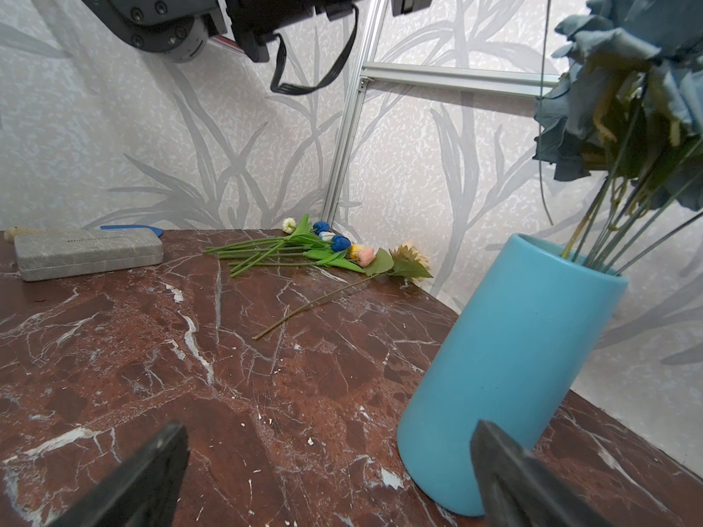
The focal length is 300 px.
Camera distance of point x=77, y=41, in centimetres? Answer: 43.6
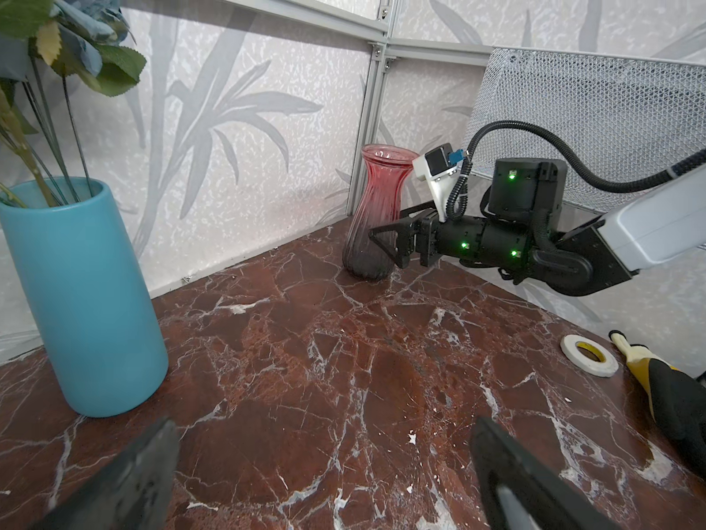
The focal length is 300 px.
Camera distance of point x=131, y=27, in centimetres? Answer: 32.7
